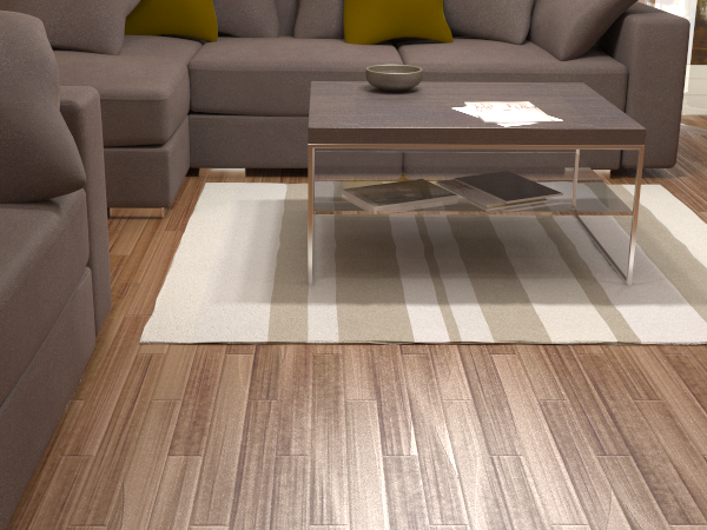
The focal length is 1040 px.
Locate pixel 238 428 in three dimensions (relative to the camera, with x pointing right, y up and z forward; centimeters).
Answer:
(-29, -41, 266)

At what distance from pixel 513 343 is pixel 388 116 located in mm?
921

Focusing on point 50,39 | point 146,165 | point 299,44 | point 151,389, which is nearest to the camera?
point 151,389

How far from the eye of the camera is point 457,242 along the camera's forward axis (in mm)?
4026

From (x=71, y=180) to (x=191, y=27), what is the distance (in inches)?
114

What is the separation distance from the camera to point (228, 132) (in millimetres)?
4797

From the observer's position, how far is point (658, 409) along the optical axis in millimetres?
2789

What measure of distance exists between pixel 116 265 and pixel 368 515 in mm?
1780

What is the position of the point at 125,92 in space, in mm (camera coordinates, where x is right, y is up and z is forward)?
(-902, 683, 4088)

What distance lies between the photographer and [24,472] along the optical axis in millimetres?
2263

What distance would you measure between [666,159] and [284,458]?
3.04 m

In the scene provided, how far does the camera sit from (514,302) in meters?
3.45

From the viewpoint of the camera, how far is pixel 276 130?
15.8 ft

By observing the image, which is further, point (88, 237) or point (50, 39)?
point (50, 39)

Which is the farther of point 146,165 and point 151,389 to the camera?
point 146,165

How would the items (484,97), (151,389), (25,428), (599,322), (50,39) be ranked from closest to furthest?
(25,428)
(151,389)
(599,322)
(484,97)
(50,39)

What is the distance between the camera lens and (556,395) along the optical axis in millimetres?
2857

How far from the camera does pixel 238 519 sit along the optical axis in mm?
2287

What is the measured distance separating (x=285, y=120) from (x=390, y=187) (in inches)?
48.1

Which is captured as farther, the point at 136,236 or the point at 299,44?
the point at 299,44

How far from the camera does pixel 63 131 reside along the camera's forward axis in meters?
2.63

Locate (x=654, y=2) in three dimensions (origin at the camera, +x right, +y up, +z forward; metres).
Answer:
(1.75, 1.53, 6.02)

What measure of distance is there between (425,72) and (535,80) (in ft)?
1.65
